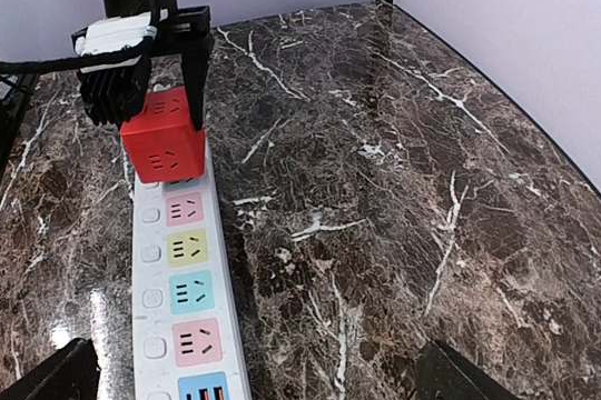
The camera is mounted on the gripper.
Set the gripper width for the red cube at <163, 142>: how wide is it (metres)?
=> 0.060 metres.
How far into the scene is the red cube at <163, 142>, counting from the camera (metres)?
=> 0.300 metres.
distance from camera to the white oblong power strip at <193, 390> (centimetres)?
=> 22.7 centimetres.
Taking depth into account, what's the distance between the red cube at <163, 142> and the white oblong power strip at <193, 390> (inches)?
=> 7.4 inches.
